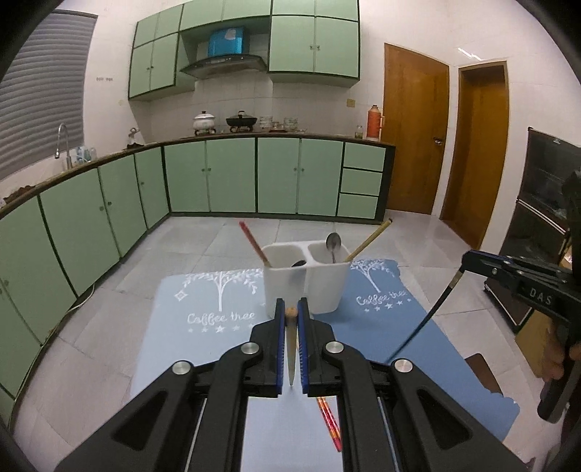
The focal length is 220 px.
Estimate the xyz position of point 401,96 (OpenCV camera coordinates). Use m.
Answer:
(1.227, -1.664, 1.807)

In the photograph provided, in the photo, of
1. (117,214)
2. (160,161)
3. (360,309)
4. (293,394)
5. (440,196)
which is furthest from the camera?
(440,196)

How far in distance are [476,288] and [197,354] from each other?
182.3 cm

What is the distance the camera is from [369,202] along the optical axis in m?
1.931

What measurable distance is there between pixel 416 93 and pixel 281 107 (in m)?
1.551

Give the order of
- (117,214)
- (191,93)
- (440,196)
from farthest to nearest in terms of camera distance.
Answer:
(440,196) > (191,93) > (117,214)

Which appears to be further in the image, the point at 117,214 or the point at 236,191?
the point at 236,191

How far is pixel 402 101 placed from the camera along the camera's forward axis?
1.836 m

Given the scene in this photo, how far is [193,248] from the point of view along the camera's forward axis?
1.574m

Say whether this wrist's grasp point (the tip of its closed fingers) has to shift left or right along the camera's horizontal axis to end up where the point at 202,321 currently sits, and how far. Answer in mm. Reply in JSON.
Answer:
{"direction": "left", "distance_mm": 166}

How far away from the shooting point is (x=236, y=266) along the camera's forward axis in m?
1.411

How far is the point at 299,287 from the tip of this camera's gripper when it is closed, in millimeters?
240

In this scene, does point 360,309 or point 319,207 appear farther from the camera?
point 319,207

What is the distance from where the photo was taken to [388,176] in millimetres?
1794

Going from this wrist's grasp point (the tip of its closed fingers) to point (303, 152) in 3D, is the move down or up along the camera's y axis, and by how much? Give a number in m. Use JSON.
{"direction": "up", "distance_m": 0.827}

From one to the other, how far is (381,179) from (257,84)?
1600mm

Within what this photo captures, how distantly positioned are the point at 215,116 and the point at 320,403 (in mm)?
2582

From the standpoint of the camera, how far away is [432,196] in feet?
7.826

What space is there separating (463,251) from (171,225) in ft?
9.360

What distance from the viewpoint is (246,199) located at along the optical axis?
199.1cm

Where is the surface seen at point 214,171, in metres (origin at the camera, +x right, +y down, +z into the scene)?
(-0.688, -0.688, 1.859)

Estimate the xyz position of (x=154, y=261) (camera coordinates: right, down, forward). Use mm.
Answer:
(-981, 106, 1395)

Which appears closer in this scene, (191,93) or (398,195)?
(191,93)

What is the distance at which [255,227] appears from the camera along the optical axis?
1.900 m

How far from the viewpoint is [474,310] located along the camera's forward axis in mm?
1038

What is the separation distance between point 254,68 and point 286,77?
1.230ft

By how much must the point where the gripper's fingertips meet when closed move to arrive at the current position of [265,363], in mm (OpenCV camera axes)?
(-9, 8, -58)
